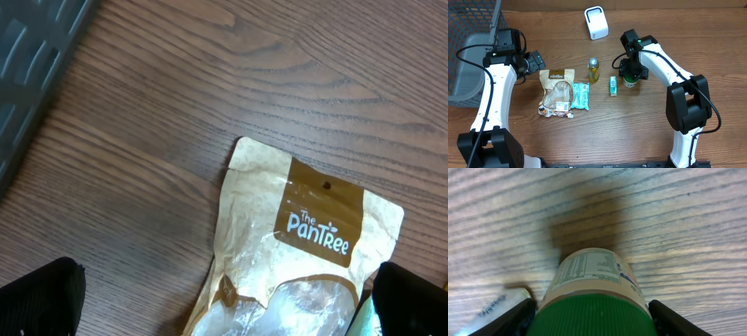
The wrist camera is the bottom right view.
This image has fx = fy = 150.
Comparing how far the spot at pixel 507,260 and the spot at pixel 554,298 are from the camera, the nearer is the spot at pixel 554,298.
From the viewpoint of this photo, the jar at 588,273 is 8 centimetres away.
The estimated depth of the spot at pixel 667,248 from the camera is 13 centimetres.
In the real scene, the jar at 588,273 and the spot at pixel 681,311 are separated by 12 centimetres, point to point.
